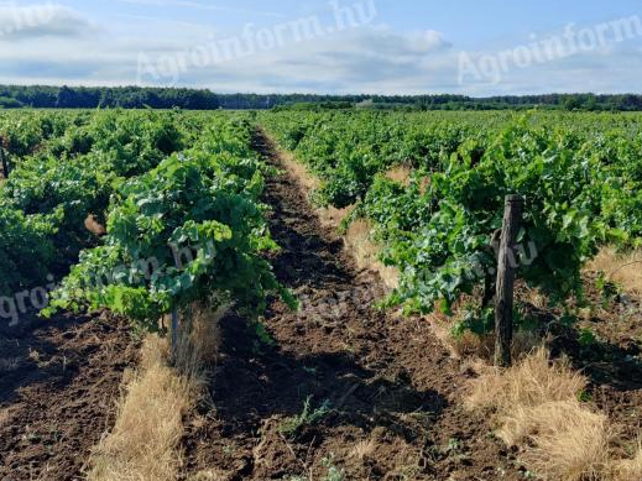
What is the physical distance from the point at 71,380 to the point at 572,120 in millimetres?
41315

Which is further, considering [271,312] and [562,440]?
[271,312]

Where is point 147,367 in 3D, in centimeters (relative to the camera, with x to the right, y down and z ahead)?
(-163, 120, 588)

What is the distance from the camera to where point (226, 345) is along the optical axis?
6.64m

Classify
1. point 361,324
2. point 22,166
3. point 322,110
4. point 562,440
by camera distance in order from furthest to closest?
1. point 322,110
2. point 22,166
3. point 361,324
4. point 562,440

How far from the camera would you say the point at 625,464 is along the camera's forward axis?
4.27 m

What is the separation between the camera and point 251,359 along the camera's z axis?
6.39 metres

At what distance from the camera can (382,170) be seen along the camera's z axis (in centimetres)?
1488

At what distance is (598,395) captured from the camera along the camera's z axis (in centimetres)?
543

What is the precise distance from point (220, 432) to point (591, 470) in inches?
103

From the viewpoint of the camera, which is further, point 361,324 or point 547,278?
point 361,324

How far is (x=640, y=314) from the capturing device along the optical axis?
25.2ft

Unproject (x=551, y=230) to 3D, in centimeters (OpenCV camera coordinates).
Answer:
(203, -8, 599)

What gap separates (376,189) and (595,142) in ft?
27.1

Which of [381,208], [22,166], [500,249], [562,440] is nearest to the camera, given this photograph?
[562,440]

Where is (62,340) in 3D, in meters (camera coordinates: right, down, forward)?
(-2.85, 1.10, 6.81)

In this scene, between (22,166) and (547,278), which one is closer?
(547,278)

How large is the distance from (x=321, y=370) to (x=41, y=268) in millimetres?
4467

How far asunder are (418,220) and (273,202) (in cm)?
931

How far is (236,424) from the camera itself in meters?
5.03

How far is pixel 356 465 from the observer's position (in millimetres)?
4415

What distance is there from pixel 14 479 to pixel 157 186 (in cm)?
311

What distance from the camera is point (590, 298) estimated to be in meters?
8.37
